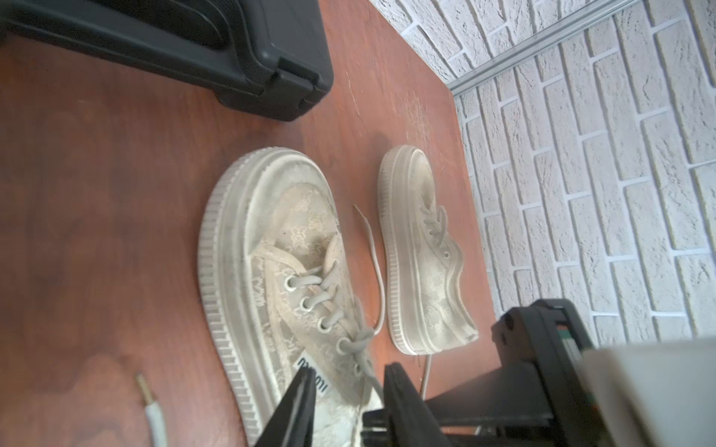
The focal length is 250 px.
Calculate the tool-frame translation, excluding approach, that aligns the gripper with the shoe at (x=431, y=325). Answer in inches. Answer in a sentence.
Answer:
It's 3.3 inches right and 4.6 inches down.
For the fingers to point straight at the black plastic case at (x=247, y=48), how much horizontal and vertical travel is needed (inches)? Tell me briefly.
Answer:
2.5 inches left and 4.4 inches up.
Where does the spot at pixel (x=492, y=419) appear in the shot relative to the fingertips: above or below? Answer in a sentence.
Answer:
In the shot, the spot at pixel (x=492, y=419) is below the fingertips.
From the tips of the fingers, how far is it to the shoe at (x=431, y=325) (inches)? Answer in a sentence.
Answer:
That's about 7.8 inches.
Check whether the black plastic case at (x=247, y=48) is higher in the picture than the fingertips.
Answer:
Yes.
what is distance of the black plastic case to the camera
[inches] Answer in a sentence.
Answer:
It's about 5.8 inches away.
